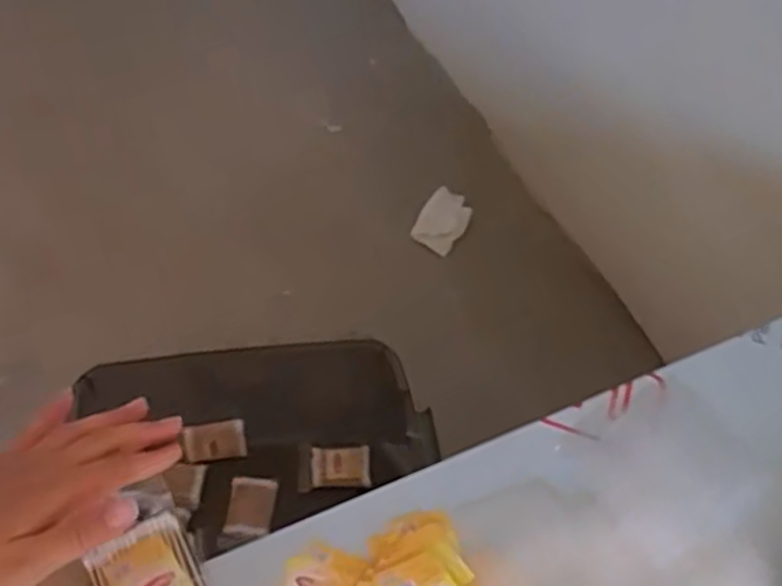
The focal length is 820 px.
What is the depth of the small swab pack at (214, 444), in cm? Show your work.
Endpoints: (182, 447), (246, 437)
Physical size: about 7.9 cm
Apparent size = sqrt((246 - 182)^2 + (447 - 437)^2) = 65 px
Distance from the camera = focal length * physical size / apparent size = 820 * 7.9 / 65 = 99.7 cm
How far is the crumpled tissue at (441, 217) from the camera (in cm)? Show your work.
Endpoints: (459, 194), (426, 248)
Physical size: about 9.8 cm
Apparent size = sqrt((459 - 426)^2 + (248 - 194)^2) = 63 px
Distance from the camera = focal length * physical size / apparent size = 820 * 9.8 / 63 = 127.6 cm
